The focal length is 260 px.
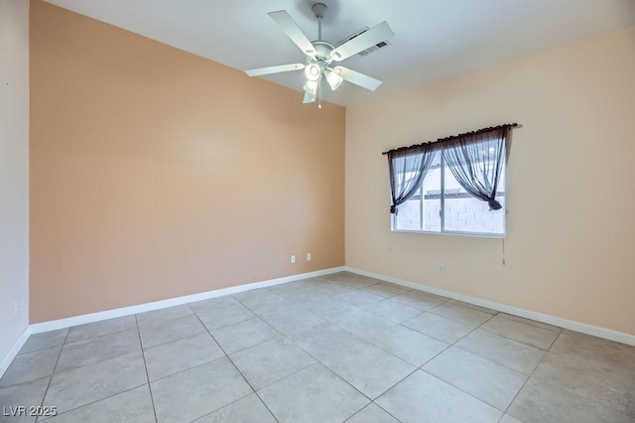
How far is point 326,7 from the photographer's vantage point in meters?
2.46

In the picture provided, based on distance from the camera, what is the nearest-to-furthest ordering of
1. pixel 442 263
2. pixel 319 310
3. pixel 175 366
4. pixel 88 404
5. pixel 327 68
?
pixel 88 404, pixel 175 366, pixel 327 68, pixel 319 310, pixel 442 263

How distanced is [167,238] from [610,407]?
4219mm

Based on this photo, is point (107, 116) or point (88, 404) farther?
point (107, 116)

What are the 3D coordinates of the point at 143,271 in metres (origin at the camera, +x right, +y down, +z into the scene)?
(-2.10, 0.72, 3.15)

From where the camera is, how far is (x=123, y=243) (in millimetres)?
3029

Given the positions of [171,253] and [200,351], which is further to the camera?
[171,253]

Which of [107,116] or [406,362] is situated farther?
[107,116]

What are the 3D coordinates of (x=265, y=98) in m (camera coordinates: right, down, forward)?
(-0.82, -1.77, 4.12)

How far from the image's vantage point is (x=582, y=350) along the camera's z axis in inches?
93.7

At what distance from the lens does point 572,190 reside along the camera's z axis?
282 centimetres

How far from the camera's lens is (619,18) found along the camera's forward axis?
96.8 inches

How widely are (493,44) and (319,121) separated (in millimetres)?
2714

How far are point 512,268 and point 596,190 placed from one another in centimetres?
116

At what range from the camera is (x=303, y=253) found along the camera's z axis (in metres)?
4.63

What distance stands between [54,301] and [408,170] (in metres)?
4.68

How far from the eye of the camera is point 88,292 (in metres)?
2.84

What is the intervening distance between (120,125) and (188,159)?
2.53ft

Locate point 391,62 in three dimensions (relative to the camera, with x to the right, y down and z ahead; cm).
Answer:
(97, -196, 344)

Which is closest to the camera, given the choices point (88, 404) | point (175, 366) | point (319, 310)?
point (88, 404)

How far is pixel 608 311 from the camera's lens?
2613 mm

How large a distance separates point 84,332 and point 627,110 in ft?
19.0

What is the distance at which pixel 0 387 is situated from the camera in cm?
181
